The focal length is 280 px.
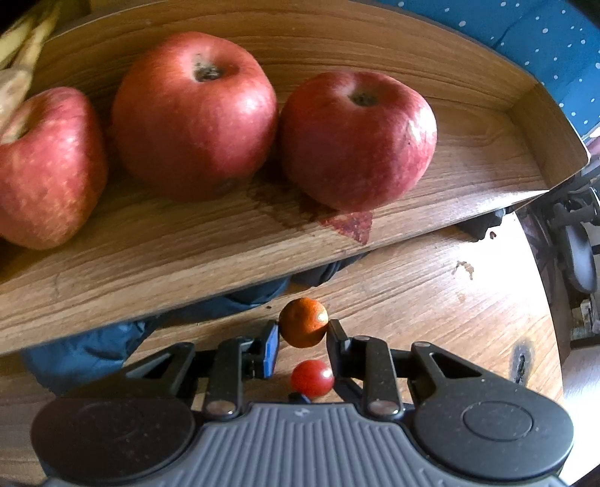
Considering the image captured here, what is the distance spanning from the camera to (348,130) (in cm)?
8.8

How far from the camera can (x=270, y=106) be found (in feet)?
0.287

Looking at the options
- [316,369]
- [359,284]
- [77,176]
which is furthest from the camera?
[359,284]

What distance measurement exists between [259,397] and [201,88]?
0.165 meters

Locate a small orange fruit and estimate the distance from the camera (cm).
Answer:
(303,321), 13.9 cm

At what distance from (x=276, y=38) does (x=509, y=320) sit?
30.7 centimetres

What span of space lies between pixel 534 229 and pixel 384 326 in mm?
1819

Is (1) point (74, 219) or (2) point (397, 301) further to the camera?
(2) point (397, 301)

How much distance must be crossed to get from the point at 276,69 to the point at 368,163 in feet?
0.267

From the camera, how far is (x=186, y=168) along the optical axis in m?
0.084

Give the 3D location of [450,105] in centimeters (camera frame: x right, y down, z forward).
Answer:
(12.5, -13.0, 18.5)

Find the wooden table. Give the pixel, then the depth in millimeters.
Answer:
[431, 299], 207 millimeters

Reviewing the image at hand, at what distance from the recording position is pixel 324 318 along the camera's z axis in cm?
14.3

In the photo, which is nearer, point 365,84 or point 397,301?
point 365,84

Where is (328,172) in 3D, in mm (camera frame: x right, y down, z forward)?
(9, -32, 98)

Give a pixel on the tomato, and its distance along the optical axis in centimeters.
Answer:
(312,377), 13.5 centimeters

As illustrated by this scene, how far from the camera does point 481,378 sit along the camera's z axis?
6.4cm

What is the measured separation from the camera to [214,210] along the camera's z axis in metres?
0.115

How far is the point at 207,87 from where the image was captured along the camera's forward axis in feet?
0.235

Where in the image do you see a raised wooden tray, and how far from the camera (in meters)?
(224, 247), 0.113 meters

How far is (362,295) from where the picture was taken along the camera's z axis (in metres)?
0.194
